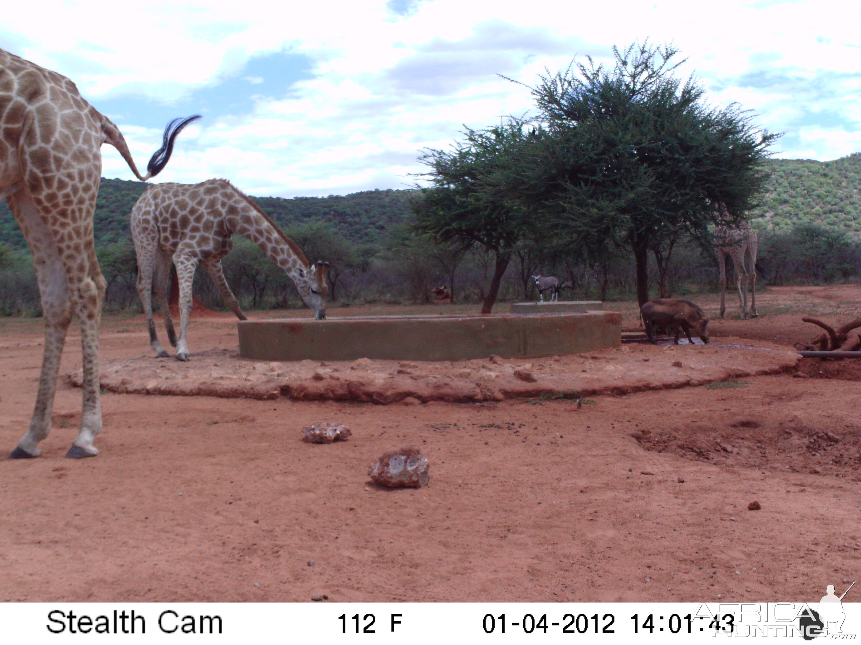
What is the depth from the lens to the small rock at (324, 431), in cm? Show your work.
Edge pixels: (302, 432), (351, 432)
Real size across the line of sight ≈ 36.2 cm
Size in pixels = 351 - 302 = 49 px
Focal length ≈ 640 px
Distance from the camera = focal length · real size / size in pixels = 640 · 36.2 / 49 = 472.8 cm
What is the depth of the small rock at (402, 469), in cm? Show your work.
Edge pixels: (368, 470), (429, 470)
Real size across the line of sight ≈ 35.2 cm
Size in pixels = 429 - 368 = 61 px
Distance from the camera = focal length · real size / size in pixels = 640 · 35.2 / 61 = 369.3 cm
